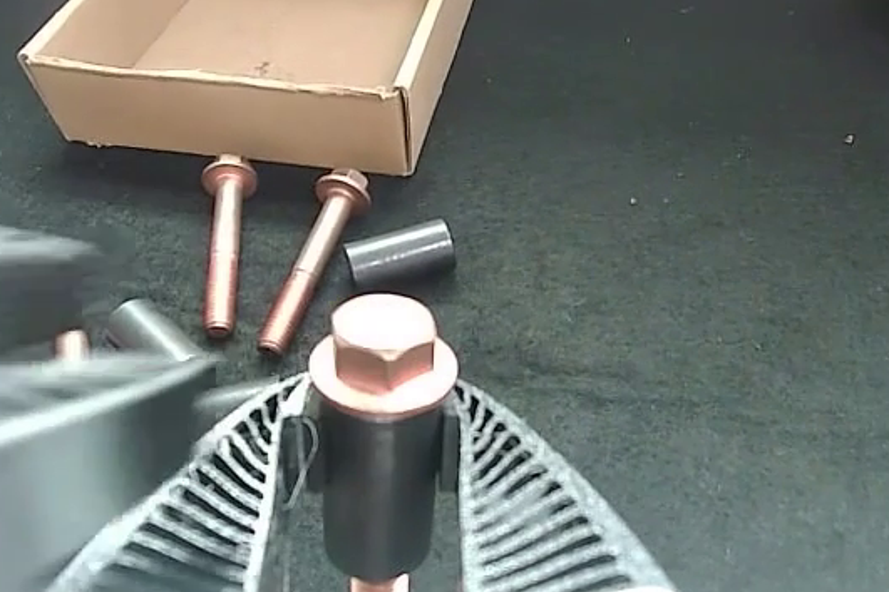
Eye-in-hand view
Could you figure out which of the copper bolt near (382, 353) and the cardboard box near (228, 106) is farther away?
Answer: The cardboard box is deeper.
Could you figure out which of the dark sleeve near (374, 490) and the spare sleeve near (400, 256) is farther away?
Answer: The spare sleeve is deeper.
